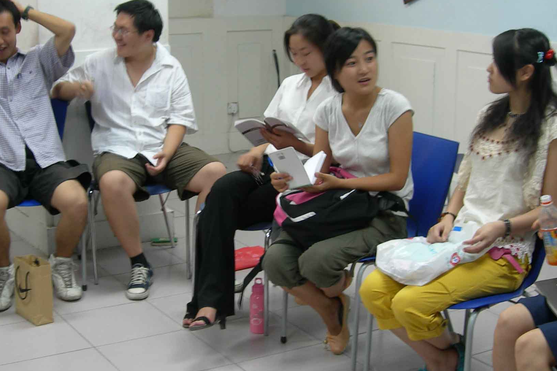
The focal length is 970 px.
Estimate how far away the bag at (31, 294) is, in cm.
399.7
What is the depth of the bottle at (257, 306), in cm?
389.2
